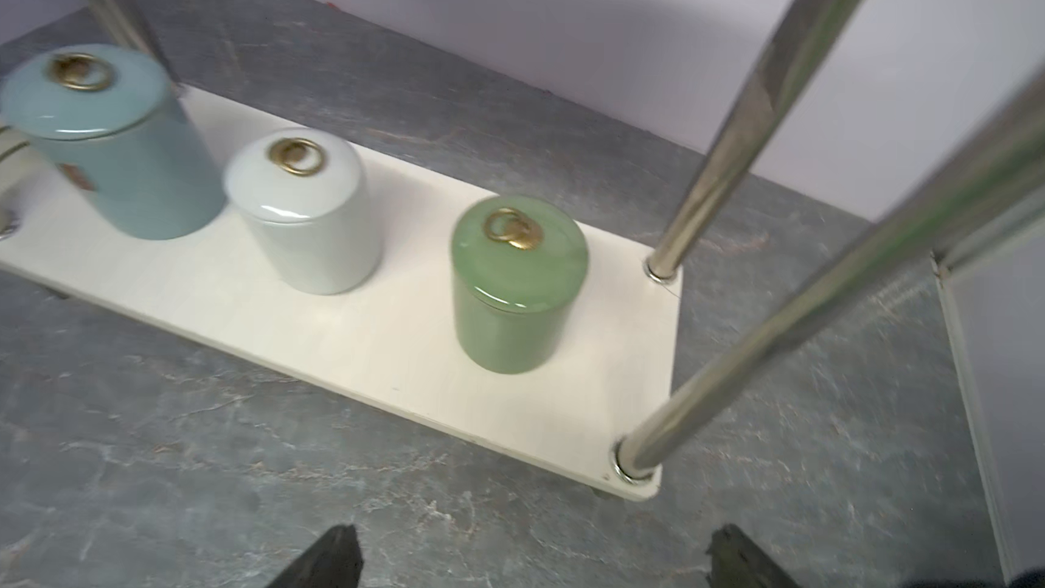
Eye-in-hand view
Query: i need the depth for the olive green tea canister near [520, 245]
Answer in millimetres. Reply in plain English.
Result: The z-distance from the camera to the olive green tea canister near [520, 245] is 223 millimetres.
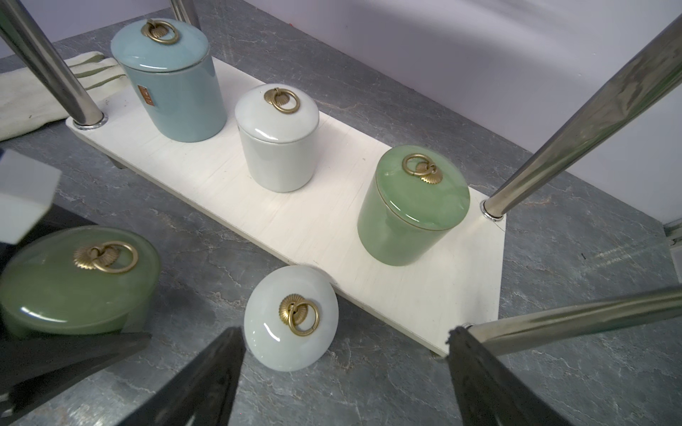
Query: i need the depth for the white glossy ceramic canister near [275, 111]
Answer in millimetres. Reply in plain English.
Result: The z-distance from the camera to the white glossy ceramic canister near [275, 111] is 205 millimetres.
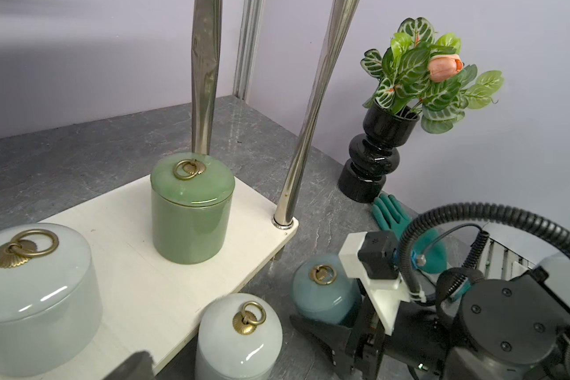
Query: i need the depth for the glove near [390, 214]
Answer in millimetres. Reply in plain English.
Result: The z-distance from the camera to the glove near [390, 214] is 578 millimetres.
